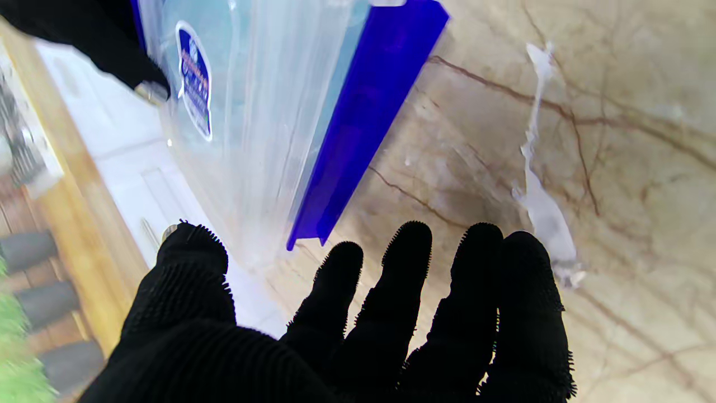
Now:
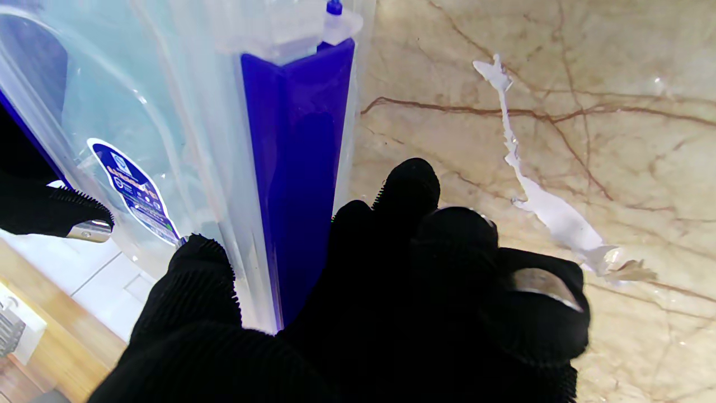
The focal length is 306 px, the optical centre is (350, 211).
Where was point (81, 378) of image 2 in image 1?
[73, 232]
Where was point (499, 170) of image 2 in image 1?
[511, 158]
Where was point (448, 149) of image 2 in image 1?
[475, 124]
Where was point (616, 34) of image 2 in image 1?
[658, 53]
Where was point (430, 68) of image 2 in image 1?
[489, 40]
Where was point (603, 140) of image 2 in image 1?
[612, 153]
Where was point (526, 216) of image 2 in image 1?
[518, 210]
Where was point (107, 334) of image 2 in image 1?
[111, 207]
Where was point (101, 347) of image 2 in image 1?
[102, 216]
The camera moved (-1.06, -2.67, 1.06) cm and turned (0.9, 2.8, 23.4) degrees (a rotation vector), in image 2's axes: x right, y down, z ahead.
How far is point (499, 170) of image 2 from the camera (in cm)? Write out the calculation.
Same point in image 1: (511, 158)
Lens distortion: small
Corrected for the turn = (511, 158) rotated by (-0.9, -2.8, -23.4) degrees = (460, 109)
Shift in y = 109 - 170 = -61 px
Pixels from centre = 109 - 211 = -102 px
Depth = (focal length * move down - pixels from centre * move ahead) / shift = (306 * (-2.67) - (-102) * 1.06) / (-61) = (-817.02 - (-108.12)) / (-61) = -708.9 / (-61) = 11.6 cm
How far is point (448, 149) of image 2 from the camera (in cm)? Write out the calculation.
Same point in image 1: (475, 124)
Lens distortion: small
Corrected for the turn = (475, 124) rotated by (-0.9, -2.8, -23.4) degrees = (415, 92)
Shift in y = 92 - 149 = -57 px
Pixels from centre = 92 - 211 = -119 px
Depth = (focal length * move down - pixels from centre * move ahead) / shift = (306 * (-2.67) - (-119) * 1.06) / (-57) = (-817.02 - (-126.14)) / (-57) = -690.88 / (-57) = 12.1 cm
